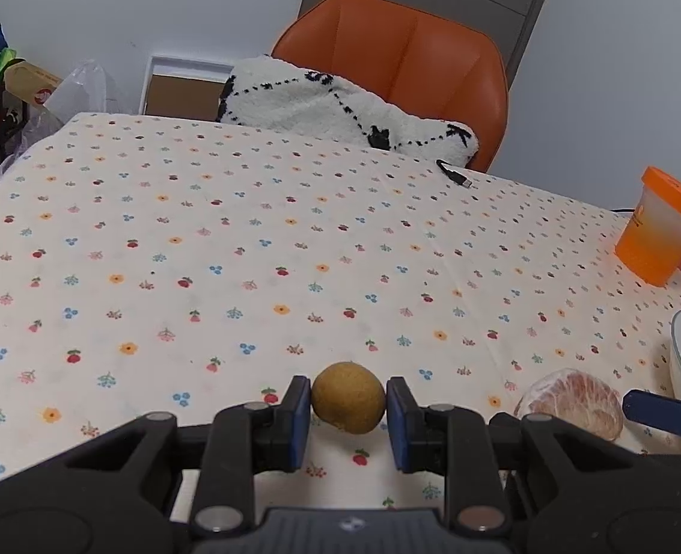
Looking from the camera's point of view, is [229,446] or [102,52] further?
[102,52]

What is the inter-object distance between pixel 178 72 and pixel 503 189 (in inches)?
50.35

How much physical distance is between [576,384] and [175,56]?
1564 millimetres

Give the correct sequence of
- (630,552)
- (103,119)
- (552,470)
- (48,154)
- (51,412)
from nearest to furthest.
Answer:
1. (630,552)
2. (552,470)
3. (51,412)
4. (48,154)
5. (103,119)

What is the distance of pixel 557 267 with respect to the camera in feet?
1.152

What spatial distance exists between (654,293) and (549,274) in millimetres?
160

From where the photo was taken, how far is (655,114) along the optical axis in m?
0.928

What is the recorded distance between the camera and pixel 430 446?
0.331 ft

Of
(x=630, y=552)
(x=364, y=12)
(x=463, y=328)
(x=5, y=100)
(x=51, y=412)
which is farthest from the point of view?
(x=5, y=100)

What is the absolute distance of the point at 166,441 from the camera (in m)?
0.085

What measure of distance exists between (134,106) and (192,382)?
1515mm

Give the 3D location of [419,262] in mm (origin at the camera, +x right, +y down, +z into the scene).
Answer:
(53, -10, 295)

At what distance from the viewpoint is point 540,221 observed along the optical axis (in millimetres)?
424

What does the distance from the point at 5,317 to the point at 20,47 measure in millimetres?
1654

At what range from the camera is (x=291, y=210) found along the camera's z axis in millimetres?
303

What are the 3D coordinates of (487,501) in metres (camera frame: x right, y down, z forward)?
(0.024, 0.037, 0.064)

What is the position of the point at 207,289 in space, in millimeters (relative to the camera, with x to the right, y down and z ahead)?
(-67, 6, 221)

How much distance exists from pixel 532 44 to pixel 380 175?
4.924 feet

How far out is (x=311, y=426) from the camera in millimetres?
174

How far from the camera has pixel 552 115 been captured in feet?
4.435

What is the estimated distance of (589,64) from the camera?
1165 millimetres

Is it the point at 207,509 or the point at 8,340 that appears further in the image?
the point at 8,340

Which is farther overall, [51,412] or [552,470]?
[51,412]
